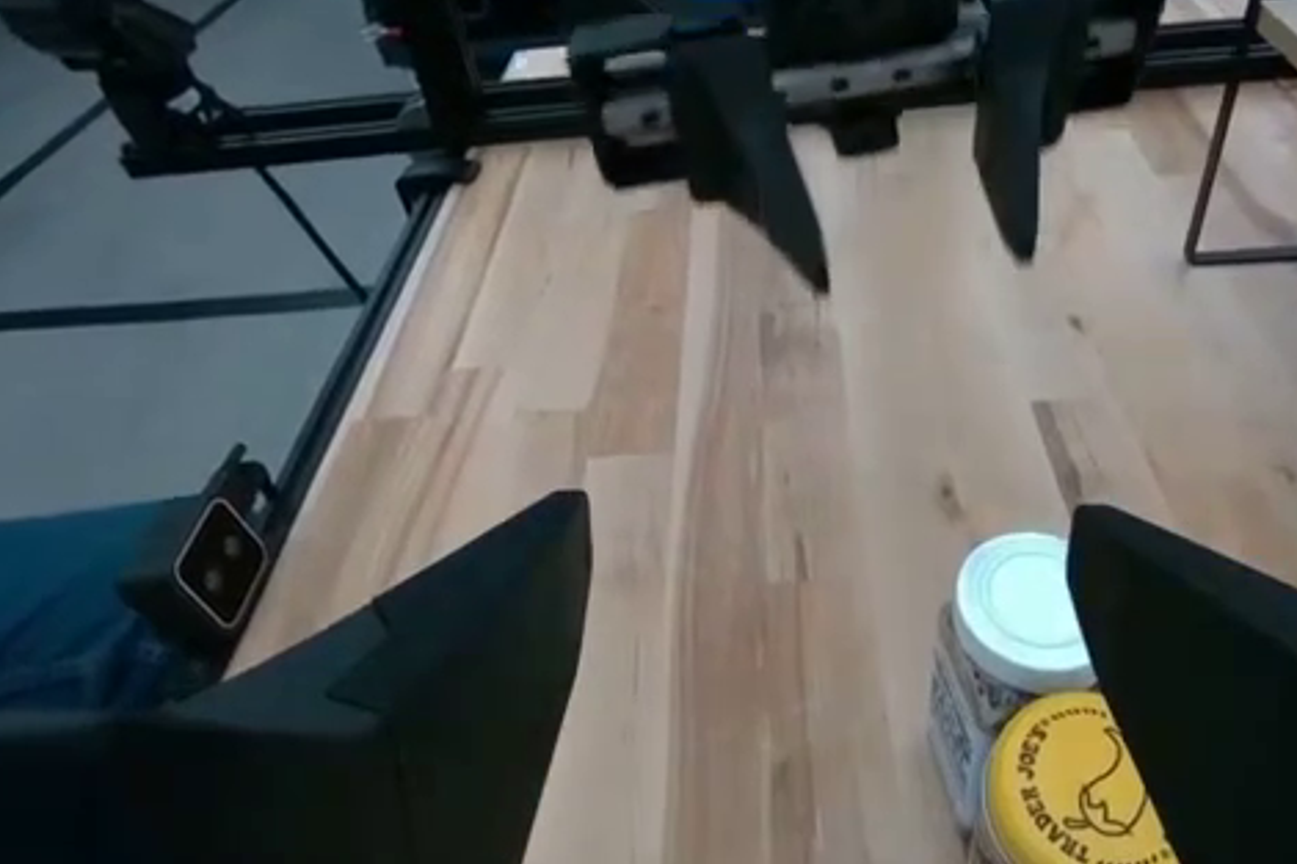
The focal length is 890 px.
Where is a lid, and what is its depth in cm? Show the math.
Pixel: (1019, 639)
Edge pixels: (1000, 536), (1033, 690)
Size in the image = √((1033 - 1000)² + (690 - 536)²) = 157 px
Physical size ≈ 4.4 cm
Depth = focal length · physical size / size in the image = 890 · 4.4 / 157 = 24.9 cm
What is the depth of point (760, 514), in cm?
41.0
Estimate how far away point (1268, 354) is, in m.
0.456
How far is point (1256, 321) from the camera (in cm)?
47.6
